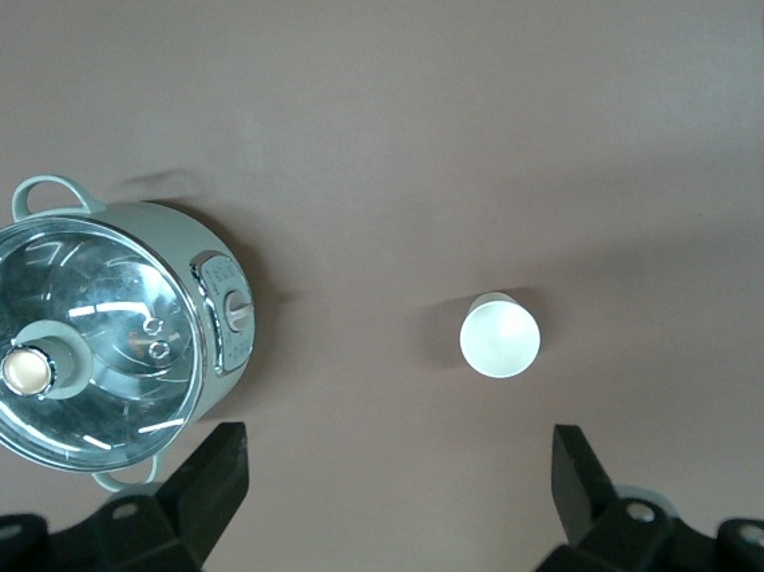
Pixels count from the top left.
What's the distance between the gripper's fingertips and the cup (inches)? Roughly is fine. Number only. 14
